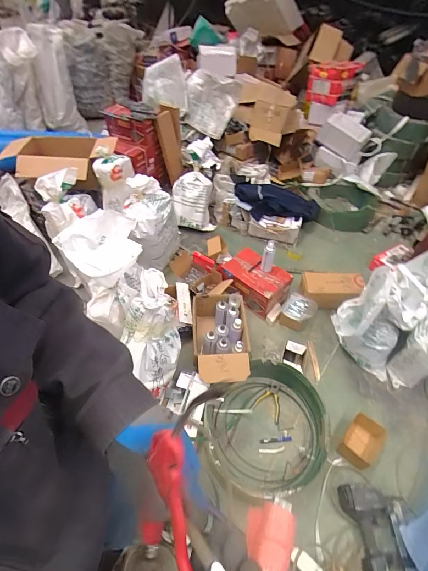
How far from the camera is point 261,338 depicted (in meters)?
1.743

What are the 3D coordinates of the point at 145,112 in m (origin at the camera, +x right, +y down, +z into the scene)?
(-0.490, -1.245, 2.292)

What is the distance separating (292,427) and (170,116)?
7.895 ft

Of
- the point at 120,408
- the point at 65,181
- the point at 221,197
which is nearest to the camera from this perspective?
the point at 120,408

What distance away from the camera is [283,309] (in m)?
1.781

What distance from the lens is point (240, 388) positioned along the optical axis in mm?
1533

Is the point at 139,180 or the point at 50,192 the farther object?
the point at 139,180

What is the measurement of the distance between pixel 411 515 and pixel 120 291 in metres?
1.477

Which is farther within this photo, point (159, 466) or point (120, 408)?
point (120, 408)

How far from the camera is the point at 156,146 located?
2.407 meters

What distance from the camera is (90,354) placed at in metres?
0.369

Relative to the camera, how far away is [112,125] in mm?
2366

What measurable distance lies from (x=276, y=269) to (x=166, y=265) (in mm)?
685

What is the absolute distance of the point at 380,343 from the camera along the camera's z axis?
1540mm

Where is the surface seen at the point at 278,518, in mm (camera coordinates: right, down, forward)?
(131, 475, 633)

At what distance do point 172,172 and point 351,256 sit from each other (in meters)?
1.534

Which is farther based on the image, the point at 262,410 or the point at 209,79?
the point at 209,79

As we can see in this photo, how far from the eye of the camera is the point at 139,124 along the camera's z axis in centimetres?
222.8

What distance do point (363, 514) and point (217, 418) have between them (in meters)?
0.657

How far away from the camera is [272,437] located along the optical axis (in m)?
1.386

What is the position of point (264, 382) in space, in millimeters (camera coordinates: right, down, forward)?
(250, 479, 1544)

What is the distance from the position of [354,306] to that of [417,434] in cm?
66.0

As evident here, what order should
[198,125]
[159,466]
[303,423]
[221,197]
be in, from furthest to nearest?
[198,125] > [221,197] > [303,423] > [159,466]
